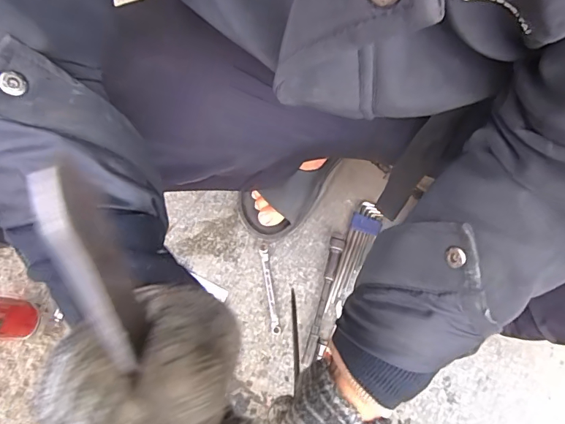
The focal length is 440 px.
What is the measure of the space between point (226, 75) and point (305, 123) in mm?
86

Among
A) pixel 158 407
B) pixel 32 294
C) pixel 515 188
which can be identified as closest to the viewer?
pixel 158 407

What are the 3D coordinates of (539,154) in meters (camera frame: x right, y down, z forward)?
(0.146, -0.032, 0.256)

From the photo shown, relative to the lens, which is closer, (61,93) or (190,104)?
(61,93)

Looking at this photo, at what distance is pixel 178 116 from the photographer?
1.270 ft

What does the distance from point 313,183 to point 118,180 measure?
1.366 ft

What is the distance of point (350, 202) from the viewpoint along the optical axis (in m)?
0.70

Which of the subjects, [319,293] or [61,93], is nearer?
[61,93]

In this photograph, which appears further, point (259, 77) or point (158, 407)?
point (259, 77)

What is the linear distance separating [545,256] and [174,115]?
0.988 ft

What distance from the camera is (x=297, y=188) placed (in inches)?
25.09

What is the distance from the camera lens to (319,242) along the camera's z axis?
68.6cm

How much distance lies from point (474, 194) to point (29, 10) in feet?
0.91

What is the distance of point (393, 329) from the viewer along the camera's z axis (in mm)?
290

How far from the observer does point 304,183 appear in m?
0.63

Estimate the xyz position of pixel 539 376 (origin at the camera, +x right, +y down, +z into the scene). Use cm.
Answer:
(37.1, 24.0, 63.8)

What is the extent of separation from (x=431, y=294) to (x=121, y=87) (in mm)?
282

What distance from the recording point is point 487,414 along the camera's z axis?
24.58 inches

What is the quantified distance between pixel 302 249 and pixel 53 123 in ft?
1.57

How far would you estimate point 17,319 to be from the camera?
1.979 ft

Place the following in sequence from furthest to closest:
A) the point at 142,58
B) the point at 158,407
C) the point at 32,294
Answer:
1. the point at 32,294
2. the point at 142,58
3. the point at 158,407

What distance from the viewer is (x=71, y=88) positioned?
25.9cm

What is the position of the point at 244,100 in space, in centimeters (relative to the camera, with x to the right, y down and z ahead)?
(-3.6, -10.3, 40.8)
